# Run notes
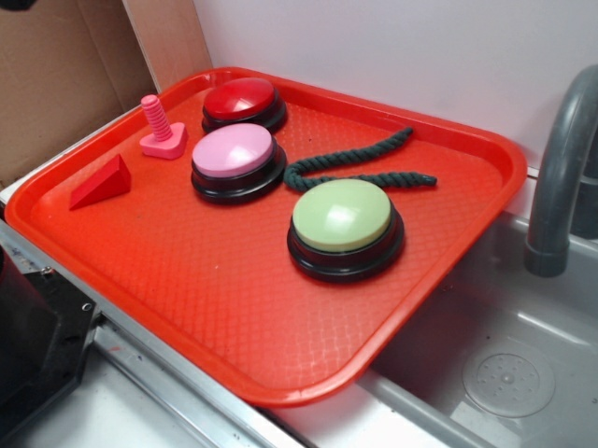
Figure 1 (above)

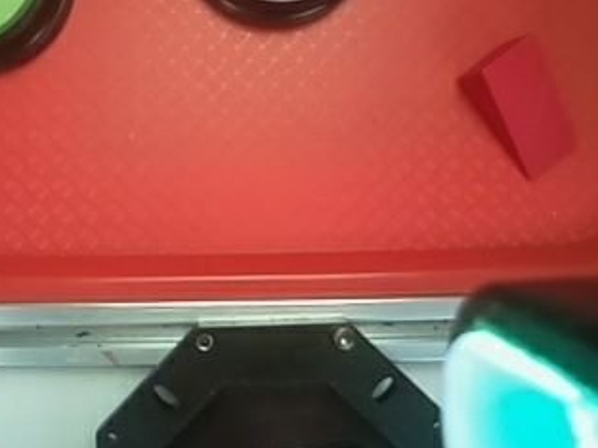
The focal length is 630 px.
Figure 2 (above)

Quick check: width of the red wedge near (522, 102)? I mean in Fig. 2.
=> It's about 4 centimetres across.
